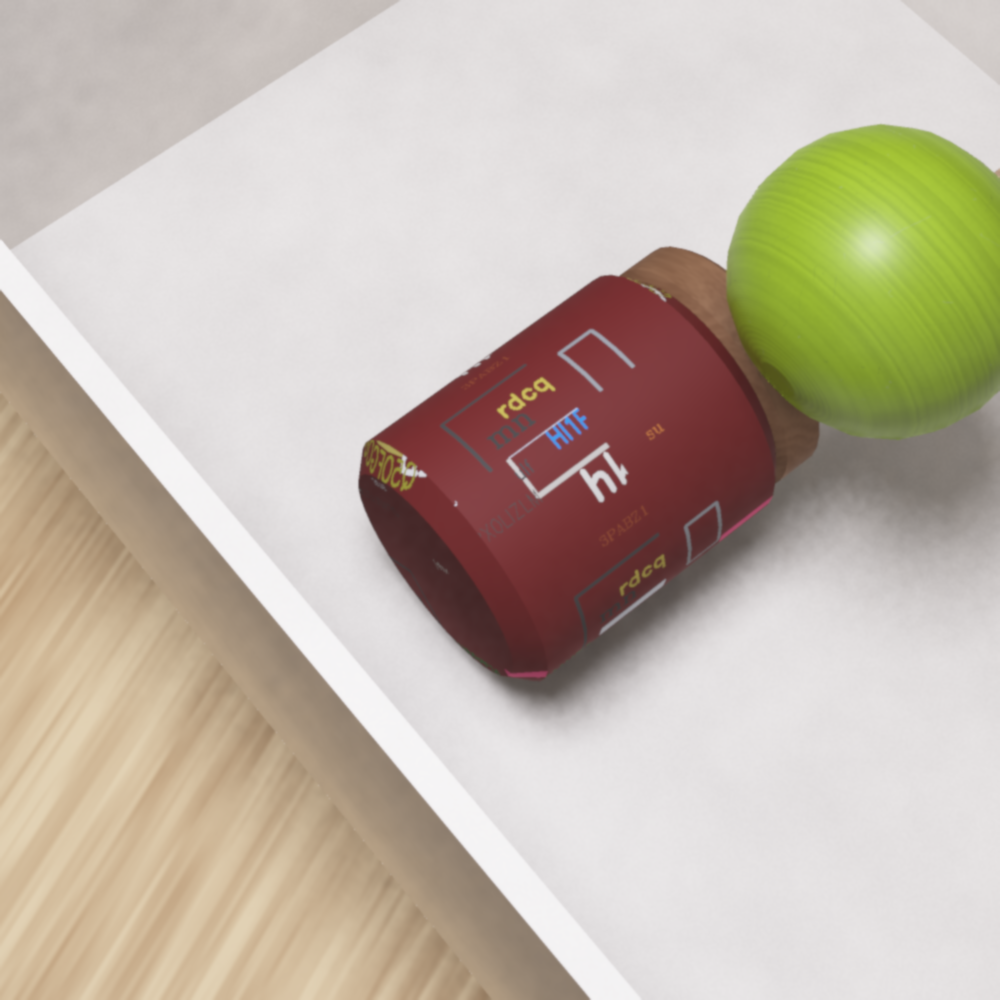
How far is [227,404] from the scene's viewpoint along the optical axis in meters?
0.543

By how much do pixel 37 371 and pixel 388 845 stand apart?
0.139 meters

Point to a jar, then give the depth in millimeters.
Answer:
[581, 464], 453 millimeters

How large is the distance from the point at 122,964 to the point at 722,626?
17.6cm

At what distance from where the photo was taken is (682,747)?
0.497 meters

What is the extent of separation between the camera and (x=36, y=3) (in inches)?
19.66

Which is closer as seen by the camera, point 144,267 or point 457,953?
point 457,953

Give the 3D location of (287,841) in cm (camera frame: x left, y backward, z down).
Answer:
(5.4, -49.1, 8.7)

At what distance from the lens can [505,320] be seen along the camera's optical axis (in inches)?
21.80

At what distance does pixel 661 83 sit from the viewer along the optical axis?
1.936 ft

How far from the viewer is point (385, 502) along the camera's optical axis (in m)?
0.473

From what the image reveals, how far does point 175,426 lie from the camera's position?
54.0 cm

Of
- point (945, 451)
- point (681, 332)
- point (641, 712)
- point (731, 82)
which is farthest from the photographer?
point (731, 82)

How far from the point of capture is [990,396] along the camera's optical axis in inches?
17.17

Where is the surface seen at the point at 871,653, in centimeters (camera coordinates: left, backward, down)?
(-9.8, -50.8, 4.0)

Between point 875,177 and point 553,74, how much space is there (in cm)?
19.8

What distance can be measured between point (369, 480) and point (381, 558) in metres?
0.052

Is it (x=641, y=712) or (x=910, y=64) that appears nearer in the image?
(x=641, y=712)
